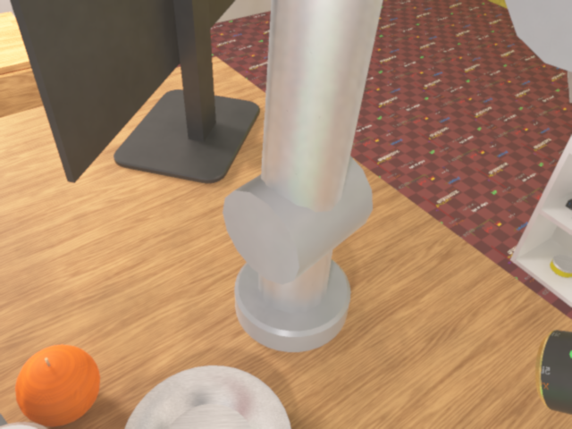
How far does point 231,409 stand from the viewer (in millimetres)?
483

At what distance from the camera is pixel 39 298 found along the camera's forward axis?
572 mm

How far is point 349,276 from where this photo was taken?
61.3 centimetres

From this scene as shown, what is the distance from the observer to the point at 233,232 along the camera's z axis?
481 millimetres

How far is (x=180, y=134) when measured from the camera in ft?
2.610

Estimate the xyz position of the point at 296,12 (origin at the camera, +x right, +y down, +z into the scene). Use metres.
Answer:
(0.006, -0.124, 0.319)

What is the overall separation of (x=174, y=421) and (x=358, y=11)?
37.8 centimetres

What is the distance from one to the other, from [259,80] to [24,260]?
7.545 feet

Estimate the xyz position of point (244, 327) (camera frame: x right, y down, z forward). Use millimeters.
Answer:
(-43, 118, 544)

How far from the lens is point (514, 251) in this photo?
1.851 m

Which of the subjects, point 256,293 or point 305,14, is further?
point 256,293

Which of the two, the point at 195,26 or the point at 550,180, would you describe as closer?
the point at 195,26

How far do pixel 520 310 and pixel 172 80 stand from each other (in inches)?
26.82

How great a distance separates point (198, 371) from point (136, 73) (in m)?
0.337

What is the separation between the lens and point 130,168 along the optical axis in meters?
0.741

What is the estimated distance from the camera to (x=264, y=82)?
2.761m

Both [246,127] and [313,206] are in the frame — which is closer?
[313,206]
